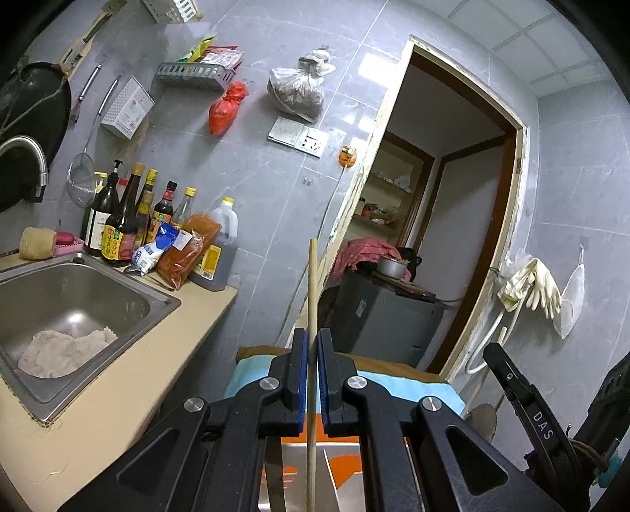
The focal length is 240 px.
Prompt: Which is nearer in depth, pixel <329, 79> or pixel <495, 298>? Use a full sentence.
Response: Of pixel <329, 79> and pixel <495, 298>, the camera is closer to pixel <329, 79>.

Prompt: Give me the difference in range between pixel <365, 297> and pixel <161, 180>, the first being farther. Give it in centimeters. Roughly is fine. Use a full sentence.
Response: From the viewpoint, pixel <365, 297> is farther than pixel <161, 180> by approximately 63 cm.

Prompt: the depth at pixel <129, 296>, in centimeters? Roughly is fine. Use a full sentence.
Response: In camera coordinates, pixel <129, 296> has a depth of 43 cm.

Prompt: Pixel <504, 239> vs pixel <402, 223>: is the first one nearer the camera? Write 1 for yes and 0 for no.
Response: 1

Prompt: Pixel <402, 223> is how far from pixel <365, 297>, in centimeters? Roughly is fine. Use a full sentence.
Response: Pixel <402, 223> lies at a distance from pixel <365, 297> of about 110 cm.

